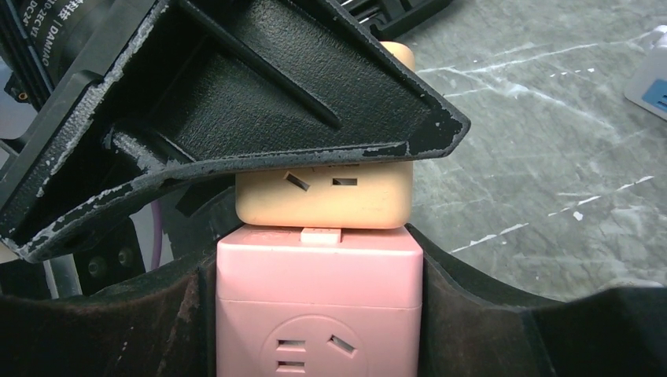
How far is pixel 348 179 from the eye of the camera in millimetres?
103

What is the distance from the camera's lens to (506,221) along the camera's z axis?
291 millimetres

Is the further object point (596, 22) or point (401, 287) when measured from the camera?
point (596, 22)

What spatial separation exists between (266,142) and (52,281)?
11.0 centimetres

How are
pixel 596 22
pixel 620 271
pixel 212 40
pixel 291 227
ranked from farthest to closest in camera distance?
pixel 596 22 > pixel 620 271 > pixel 291 227 > pixel 212 40

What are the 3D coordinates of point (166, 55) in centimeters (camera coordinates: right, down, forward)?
(-4.4, -3.3, 8.6)

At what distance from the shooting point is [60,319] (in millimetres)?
46

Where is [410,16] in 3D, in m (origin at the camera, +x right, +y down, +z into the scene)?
(0.068, -0.163, 0.326)

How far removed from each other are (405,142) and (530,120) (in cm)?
26.1

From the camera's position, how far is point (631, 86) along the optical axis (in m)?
0.267

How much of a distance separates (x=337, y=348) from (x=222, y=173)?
5.9 cm

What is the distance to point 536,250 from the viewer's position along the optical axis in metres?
0.281

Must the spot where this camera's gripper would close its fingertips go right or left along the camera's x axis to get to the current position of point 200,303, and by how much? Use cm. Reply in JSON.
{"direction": "left", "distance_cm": 3.1}

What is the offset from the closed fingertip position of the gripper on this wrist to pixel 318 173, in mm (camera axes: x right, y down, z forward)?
(-1, -23, -47)

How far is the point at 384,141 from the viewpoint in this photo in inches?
3.65

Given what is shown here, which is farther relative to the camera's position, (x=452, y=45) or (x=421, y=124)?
(x=452, y=45)

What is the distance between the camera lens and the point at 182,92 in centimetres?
9.2

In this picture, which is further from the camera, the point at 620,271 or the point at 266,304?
the point at 620,271

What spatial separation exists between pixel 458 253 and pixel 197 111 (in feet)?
0.860

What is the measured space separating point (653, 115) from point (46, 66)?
38.7cm

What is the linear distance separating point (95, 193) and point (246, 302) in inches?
2.06

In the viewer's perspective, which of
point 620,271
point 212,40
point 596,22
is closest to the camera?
point 212,40

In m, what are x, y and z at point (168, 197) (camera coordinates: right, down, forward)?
(-0.200, 0.012, 0.397)

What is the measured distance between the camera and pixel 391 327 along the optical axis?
0.096 m

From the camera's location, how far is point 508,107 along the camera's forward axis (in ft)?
1.008

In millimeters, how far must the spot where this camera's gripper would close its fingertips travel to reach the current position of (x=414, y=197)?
185

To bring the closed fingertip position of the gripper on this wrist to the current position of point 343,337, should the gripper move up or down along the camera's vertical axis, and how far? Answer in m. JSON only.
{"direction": "down", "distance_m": 0.024}
